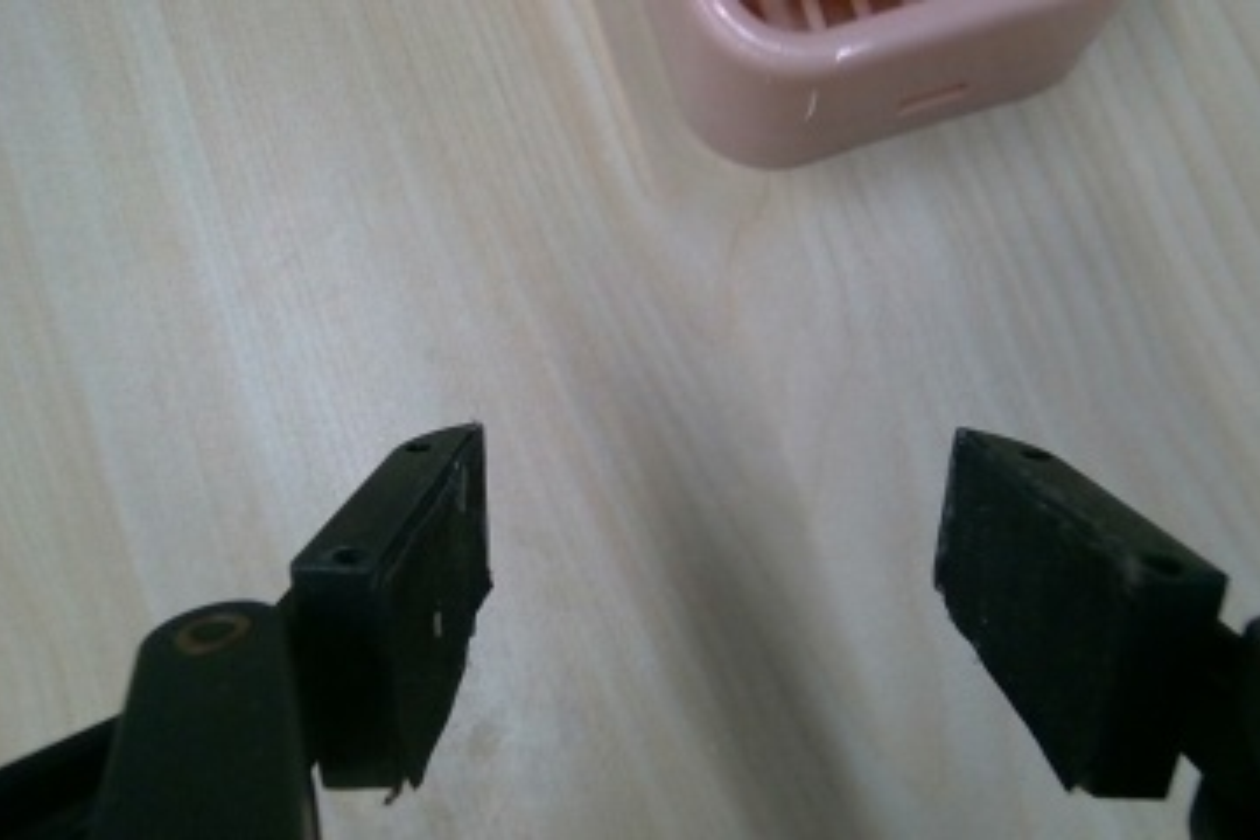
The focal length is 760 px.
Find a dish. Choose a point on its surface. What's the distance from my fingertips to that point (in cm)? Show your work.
Where the fingertips would meet: pixel (699, 463), depth ≈ 11.2 cm
Dish: pixel (876, 68), depth ≈ 12.4 cm
Ahead = object depth - fingertip depth = 12.4 - 11.2 = 1.2 cm
Right of the fingertips ≈ 3.0 cm
Down from the fingertips ≈ -6.4 cm
Total distance = √(ahead² + right² + down²) = √(1.2² + 3.0² + (-6.4)²) = 7.2 cm
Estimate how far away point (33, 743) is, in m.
0.151
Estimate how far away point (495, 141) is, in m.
0.158
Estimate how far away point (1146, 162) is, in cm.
15.1
